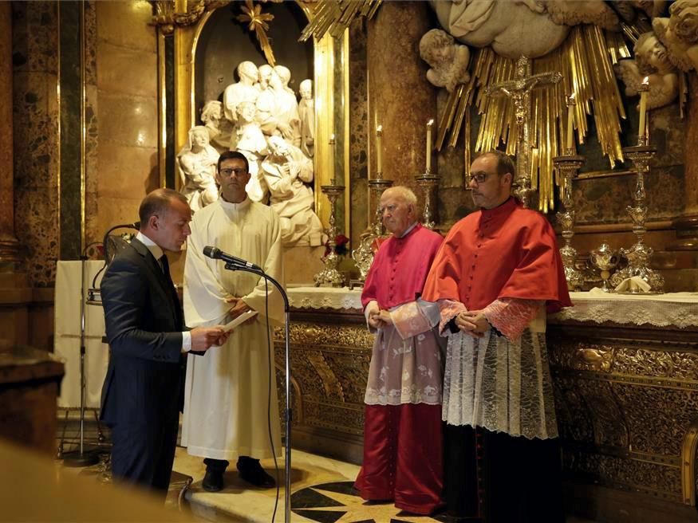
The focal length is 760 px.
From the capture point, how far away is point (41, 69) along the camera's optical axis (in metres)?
7.30

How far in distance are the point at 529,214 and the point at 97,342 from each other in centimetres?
385

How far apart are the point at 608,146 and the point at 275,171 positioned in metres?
3.09

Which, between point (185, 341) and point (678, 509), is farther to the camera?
point (678, 509)

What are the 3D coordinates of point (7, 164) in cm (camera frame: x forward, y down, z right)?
(702, -90, -317)

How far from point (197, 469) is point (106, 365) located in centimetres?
134

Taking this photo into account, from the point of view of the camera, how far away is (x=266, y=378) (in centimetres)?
467

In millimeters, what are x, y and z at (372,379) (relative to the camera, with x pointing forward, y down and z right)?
(4443, 693, 140)

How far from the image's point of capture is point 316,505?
4.40m

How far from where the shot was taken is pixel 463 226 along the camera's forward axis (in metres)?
4.14

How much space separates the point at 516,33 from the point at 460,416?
131 inches

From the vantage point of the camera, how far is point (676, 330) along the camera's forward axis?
3588 mm

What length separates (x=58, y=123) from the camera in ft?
24.0

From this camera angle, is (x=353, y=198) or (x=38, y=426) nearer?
(x=38, y=426)

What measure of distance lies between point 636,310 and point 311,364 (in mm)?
2534

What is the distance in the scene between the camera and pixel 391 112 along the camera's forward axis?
653 cm

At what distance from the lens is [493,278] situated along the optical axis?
384 cm

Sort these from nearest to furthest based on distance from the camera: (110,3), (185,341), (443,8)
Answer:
(185,341)
(443,8)
(110,3)

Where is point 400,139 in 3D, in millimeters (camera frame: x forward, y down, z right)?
(6466, -1036, 441)

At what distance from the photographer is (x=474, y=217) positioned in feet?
13.5

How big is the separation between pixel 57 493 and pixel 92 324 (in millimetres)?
5736

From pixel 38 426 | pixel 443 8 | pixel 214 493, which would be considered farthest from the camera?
pixel 443 8

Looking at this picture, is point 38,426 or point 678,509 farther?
point 678,509
